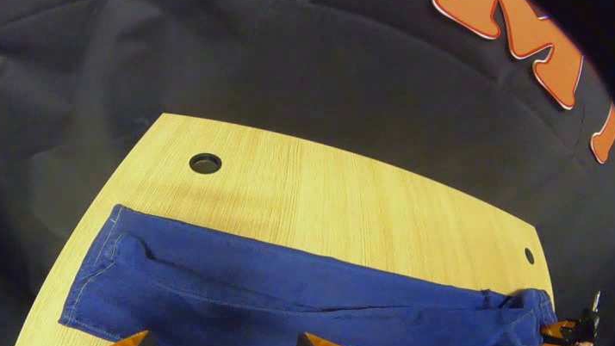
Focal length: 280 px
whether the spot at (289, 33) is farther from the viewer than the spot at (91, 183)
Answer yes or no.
no

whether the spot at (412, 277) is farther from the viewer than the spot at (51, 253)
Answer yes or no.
no

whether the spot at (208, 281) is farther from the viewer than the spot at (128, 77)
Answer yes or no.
no

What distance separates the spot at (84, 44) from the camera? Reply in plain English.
Along the camera's viewing axis, the spot at (84, 44) is 36.3 centimetres out.

